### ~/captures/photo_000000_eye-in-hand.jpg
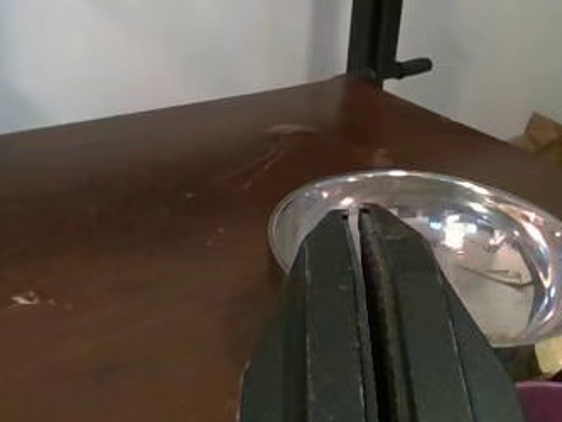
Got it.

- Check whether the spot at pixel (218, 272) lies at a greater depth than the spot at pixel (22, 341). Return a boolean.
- True
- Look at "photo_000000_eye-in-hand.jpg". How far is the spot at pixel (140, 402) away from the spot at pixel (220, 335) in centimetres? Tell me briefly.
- About 6.4 cm.
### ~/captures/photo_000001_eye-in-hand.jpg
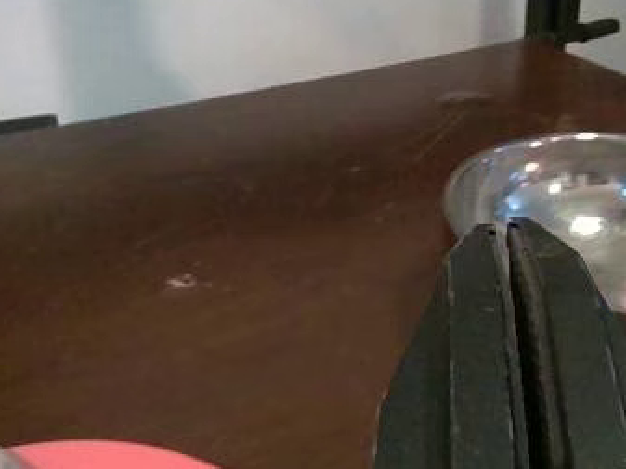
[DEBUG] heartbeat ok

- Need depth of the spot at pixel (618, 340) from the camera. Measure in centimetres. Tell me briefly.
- About 7.7 cm.
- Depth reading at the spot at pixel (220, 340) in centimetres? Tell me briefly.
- Roughly 38.4 cm from the viewpoint.
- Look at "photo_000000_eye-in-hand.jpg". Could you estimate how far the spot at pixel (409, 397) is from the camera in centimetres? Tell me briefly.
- 7.0 cm from the camera.
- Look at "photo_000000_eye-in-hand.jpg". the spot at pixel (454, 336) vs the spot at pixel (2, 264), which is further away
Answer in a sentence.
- The spot at pixel (2, 264) is further away.
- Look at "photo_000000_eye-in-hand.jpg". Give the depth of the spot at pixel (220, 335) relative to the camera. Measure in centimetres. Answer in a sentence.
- I'd say 39.1 cm.
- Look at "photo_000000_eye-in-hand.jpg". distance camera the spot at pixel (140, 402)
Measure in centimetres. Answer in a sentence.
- That's 34.3 cm.
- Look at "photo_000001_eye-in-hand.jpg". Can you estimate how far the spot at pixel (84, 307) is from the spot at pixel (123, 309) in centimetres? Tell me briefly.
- Around 2.1 cm, point to point.
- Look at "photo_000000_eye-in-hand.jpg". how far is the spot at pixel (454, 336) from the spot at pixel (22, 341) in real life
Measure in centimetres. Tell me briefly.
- Straight line: 34.5 cm.
